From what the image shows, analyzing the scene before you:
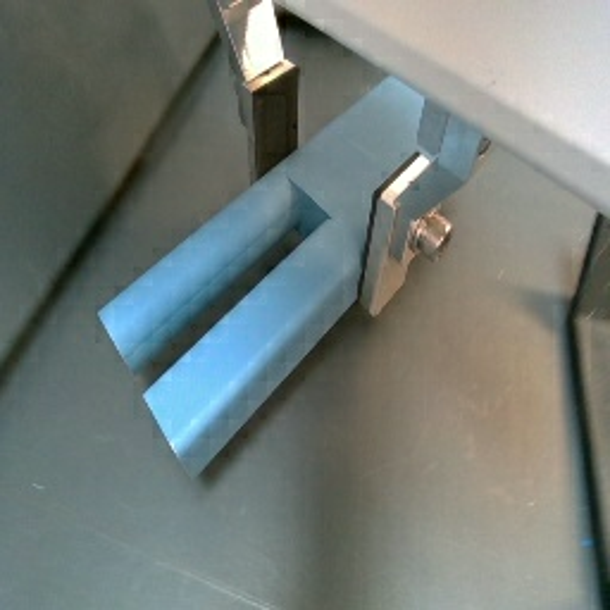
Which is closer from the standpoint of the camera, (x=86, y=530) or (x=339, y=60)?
(x=86, y=530)

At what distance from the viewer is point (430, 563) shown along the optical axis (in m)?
0.113

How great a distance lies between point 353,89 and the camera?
0.226 meters

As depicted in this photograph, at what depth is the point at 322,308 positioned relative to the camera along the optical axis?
13.2 cm

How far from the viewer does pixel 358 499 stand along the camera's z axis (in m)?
0.122

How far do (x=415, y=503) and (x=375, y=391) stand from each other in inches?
1.25

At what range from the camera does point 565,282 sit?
0.518ft

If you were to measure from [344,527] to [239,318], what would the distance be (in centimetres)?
6.1

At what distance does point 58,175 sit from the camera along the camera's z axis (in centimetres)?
16.4

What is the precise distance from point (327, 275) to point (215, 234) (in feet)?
0.149

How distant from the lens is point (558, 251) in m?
0.165

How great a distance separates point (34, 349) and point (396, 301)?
0.149 meters

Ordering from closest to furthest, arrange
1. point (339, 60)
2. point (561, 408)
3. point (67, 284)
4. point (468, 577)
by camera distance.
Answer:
point (468, 577), point (561, 408), point (67, 284), point (339, 60)

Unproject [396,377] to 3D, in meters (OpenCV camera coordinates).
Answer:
(0.037, 0.020, 0.141)

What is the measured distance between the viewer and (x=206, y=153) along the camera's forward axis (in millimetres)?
203

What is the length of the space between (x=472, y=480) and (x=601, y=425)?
0.045 meters

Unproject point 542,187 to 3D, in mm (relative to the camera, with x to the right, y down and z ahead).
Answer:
(121, -45, 184)

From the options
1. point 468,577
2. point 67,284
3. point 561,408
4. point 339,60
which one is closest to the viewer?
point 468,577

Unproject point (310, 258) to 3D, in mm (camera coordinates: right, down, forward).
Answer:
(5, -13, 136)

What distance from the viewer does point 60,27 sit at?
17.3 cm

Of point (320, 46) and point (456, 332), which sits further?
point (320, 46)

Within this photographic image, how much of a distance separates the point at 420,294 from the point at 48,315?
15.8 cm

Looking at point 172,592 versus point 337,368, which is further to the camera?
point 337,368
